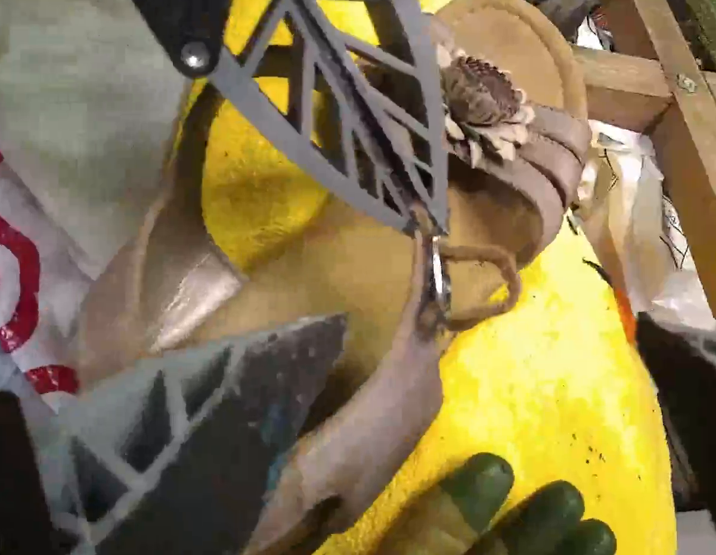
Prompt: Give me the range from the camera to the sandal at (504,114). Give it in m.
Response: The depth is 0.213 m.

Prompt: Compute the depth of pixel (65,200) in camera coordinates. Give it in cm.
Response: About 17.6 cm.

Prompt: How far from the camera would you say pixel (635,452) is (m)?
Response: 0.294 m, roughly.

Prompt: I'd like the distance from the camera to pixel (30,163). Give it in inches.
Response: Pixel (30,163) sits about 6.7 in away.

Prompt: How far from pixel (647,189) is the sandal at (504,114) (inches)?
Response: It's about 7.9 in.

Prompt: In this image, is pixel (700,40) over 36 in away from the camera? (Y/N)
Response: N.

